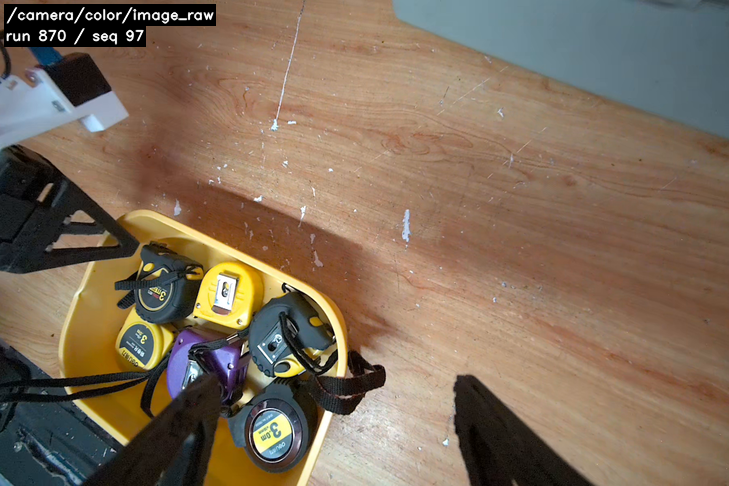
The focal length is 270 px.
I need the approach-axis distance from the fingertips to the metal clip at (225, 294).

13.2 centimeters

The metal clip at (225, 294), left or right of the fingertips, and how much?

left 10.4 centimeters

